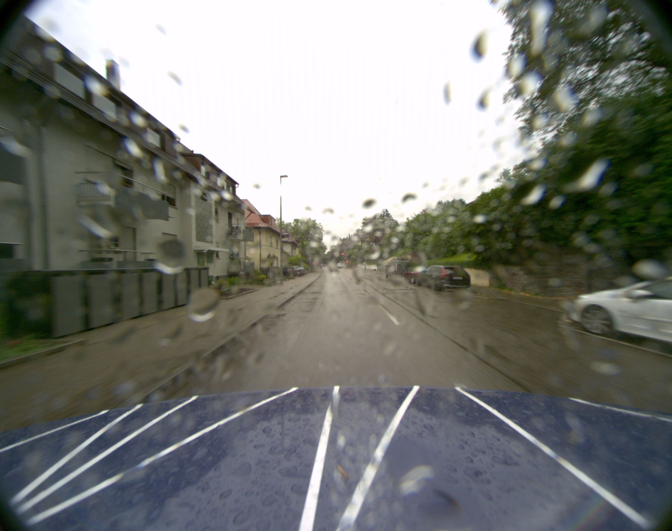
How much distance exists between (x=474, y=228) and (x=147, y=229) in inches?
693

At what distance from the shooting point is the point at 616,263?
29.7ft

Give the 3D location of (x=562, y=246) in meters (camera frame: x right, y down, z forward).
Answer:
(9.72, -0.93, 10.17)

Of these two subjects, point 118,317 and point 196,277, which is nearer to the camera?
point 118,317

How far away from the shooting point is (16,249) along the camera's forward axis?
6.01 meters

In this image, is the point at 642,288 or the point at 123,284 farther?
the point at 642,288

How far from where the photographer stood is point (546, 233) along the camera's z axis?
10.9 m

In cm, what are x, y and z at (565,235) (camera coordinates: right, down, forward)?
(963, -137, 994)

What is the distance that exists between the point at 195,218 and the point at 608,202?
1927 cm

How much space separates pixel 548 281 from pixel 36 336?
18.0 metres

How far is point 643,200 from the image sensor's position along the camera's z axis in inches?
287

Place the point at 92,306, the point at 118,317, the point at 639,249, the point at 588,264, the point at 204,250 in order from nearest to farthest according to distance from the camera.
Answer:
the point at 92,306, the point at 118,317, the point at 639,249, the point at 588,264, the point at 204,250

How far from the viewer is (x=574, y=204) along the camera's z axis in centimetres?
876

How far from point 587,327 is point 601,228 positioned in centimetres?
596

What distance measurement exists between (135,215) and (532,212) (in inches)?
678

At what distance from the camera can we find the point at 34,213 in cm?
736

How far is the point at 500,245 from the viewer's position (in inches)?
529

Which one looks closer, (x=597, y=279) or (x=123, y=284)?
(x=123, y=284)

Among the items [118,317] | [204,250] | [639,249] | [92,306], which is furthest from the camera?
[204,250]

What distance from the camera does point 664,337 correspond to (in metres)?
3.92

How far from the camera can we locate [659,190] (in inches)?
270

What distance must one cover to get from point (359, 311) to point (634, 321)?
6.83 m

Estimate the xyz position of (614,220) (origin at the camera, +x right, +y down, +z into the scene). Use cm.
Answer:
(973, -166, 829)
